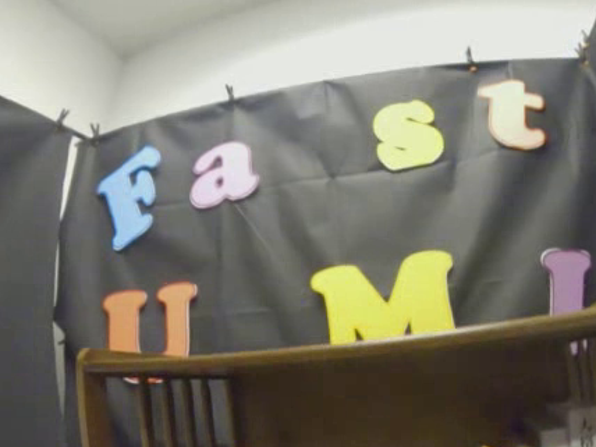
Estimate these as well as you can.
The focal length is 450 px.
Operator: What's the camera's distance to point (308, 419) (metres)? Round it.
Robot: Around 0.63 metres.
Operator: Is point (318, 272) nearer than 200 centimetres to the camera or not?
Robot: Yep.
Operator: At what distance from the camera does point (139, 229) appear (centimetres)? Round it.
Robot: Around 128 centimetres.
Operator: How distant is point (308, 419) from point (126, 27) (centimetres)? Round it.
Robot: Around 266 centimetres.
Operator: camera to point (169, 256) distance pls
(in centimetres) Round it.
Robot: Around 121 centimetres.
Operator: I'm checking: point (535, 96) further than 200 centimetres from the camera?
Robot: Nope.
